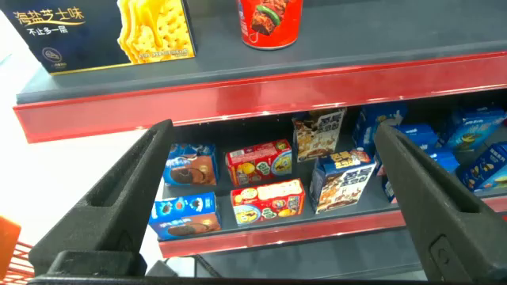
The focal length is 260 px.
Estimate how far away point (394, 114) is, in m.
0.601
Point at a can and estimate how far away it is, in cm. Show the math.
Location: (270, 17)
Opposite edges: (240, 24), (299, 24)
Span in the image = 299 − 240 = 59 px
True span ≈ 6.4 cm
Depth = focal length × true span ÷ span in the image = 260 × 6.4 ÷ 59 = 28.2 cm
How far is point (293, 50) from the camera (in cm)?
29.2
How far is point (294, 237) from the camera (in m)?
0.579
